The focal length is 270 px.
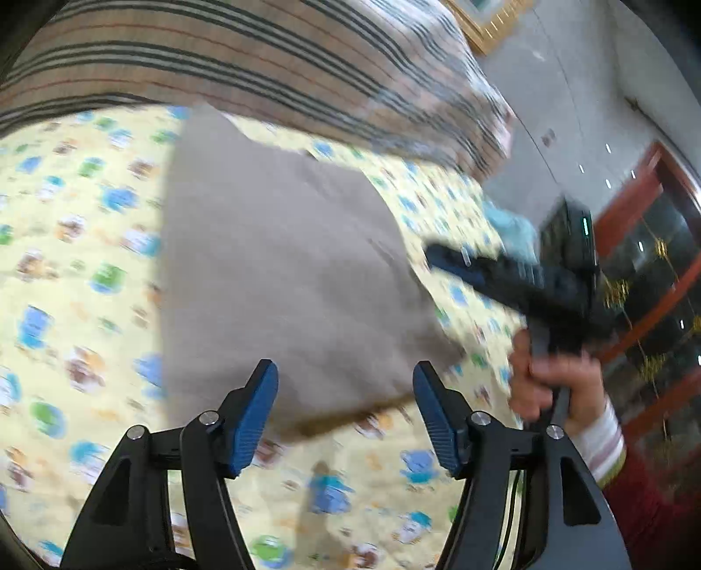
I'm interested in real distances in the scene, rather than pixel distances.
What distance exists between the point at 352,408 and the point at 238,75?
0.382 meters

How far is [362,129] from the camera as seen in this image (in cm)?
38.3

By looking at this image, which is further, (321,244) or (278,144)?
(278,144)

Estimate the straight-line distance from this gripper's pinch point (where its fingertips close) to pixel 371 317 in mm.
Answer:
87

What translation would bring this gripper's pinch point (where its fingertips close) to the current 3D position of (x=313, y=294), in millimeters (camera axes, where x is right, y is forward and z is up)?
(-22, 61, 34)

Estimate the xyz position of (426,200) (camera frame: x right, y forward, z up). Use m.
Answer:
(0.139, 0.429, 0.160)

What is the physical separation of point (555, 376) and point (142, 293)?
0.993ft

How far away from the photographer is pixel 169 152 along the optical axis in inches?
7.81

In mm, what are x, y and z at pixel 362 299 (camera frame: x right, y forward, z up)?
(14, 215, -5)

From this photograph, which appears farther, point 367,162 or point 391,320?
point 367,162

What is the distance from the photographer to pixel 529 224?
1202 millimetres

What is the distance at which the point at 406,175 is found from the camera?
17.33 inches

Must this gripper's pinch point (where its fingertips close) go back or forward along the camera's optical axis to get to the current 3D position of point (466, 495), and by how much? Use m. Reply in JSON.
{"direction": "back", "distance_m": 0.085}

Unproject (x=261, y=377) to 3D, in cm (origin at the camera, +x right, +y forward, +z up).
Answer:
(-3.3, 9.9, -3.3)

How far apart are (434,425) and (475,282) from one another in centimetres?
12.8

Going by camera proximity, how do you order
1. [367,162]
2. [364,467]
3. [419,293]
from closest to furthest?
[364,467]
[419,293]
[367,162]

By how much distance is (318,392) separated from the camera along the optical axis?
16.3cm

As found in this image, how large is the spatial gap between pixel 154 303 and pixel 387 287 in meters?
0.183

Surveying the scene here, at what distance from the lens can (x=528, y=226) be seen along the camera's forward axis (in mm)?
1197

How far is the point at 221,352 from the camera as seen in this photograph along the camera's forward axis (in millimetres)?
139

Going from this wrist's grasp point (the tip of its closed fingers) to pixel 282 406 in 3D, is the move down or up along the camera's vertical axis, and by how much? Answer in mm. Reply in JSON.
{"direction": "down", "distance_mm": 31}

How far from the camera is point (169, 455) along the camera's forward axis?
56 millimetres

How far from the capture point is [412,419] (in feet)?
0.612

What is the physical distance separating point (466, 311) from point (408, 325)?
0.394 feet

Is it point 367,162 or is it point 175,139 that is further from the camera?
point 367,162

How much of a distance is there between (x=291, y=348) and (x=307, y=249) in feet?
0.257

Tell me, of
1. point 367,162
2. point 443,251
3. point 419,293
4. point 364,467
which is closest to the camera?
point 364,467
